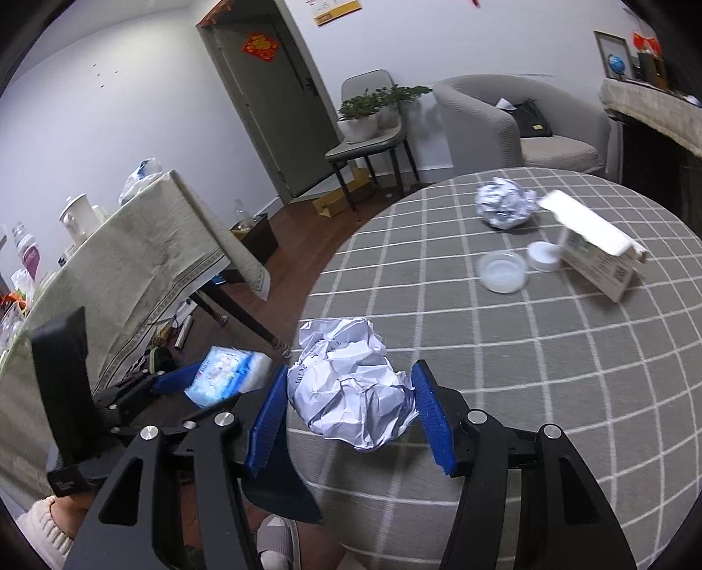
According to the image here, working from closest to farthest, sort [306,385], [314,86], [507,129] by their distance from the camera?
[306,385] → [507,129] → [314,86]

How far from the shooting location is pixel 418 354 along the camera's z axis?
0.550 feet

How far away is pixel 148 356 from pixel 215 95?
200.3 centimetres

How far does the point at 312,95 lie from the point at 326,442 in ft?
9.483

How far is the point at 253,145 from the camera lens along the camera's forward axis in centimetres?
195.5

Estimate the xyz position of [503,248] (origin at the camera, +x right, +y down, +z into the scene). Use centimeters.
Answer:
(13.6, -4.2, 20.9)

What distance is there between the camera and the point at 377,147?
1142 millimetres

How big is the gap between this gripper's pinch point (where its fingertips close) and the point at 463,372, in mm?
69

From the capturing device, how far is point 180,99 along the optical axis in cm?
128.1

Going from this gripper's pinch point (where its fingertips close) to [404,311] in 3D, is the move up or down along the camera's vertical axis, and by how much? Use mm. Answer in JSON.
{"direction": "up", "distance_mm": 25}

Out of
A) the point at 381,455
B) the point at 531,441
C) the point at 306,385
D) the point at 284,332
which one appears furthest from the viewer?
the point at 284,332

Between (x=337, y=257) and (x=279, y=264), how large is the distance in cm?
127.3

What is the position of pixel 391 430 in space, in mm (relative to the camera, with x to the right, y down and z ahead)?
(17, 54, 97)

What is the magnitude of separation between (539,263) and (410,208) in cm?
18.2

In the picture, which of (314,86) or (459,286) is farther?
(314,86)

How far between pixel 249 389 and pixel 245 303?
1239 mm

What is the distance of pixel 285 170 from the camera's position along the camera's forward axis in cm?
223.1

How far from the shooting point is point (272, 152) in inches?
82.05

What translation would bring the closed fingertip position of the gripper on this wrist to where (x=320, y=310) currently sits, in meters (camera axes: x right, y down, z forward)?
(-0.027, -0.023, 0.105)

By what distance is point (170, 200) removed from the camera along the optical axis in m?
0.486

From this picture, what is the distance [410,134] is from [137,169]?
146.9 cm

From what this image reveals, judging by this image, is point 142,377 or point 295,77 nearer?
point 142,377

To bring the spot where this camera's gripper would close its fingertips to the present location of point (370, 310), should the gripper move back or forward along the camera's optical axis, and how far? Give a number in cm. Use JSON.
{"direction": "forward", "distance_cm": 8.4}

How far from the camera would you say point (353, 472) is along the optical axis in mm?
124

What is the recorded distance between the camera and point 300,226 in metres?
1.776

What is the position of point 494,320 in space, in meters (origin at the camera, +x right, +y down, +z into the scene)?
(0.098, 0.017, 0.163)

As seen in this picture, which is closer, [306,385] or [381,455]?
[306,385]
